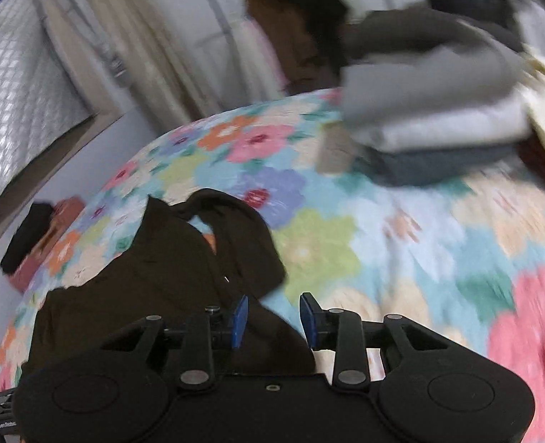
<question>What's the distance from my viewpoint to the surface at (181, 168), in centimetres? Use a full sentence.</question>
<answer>The depth of the surface at (181, 168) is 62 centimetres.</answer>
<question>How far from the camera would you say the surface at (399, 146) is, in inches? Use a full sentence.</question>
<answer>The camera sees the surface at (399, 146) at a depth of 11 inches.</answer>
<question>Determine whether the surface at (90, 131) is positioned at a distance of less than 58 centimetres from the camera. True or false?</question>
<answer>False.</answer>
